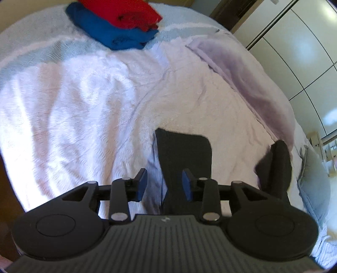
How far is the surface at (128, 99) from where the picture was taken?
I'd estimate 305 mm.
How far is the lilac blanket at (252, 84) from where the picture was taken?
I'd estimate 525 mm.
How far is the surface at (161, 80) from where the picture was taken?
I'd estimate 374 mm.
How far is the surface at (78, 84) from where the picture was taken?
I'd estimate 264 mm.
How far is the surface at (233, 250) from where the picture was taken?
I'd estimate 42 mm.
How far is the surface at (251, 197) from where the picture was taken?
I'd estimate 80 mm.
